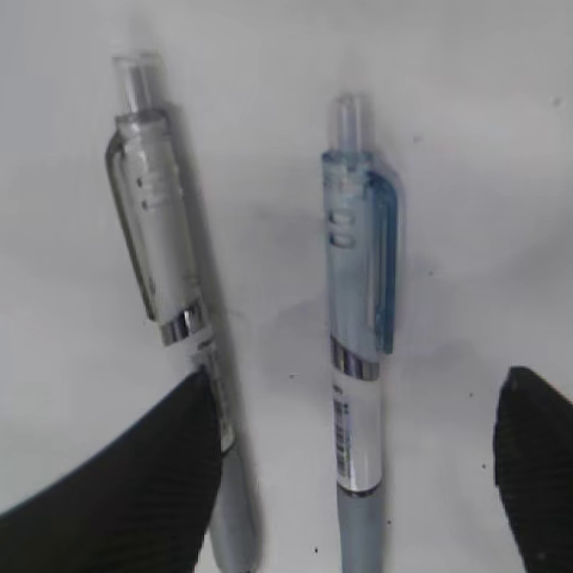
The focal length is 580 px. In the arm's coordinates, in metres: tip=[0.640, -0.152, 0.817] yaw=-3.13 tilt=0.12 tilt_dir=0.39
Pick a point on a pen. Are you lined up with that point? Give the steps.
Pen: pixel (361, 197)
Going straight down, the gripper lands at: (359, 345)
Offset right in the picture ≈ -0.001 m
Offset up in the picture ≈ 0.034 m
Picture right, in the arm's axes = (cos(yaw), sin(yaw)) = (cos(-3.13), sin(-3.13)) = (-1.000, -0.012)
Picture up, in the arm's axes = (-sin(yaw), cos(yaw)) = (0.012, -1.000)
Move = offset right * picture right + offset up * picture up = -0.001 * (-1.000, -0.012) + 0.034 * (0.012, -1.000) = (0.001, -0.034) m
Target = tip + move = (0.640, -0.152) + (0.001, -0.034) = (0.641, -0.186) m
Length of the move = sqrt(0.001^2 + (-0.034)^2) = 0.034 m
Lined up (within 0.02 m)? 0.034 >= 0.02, so no
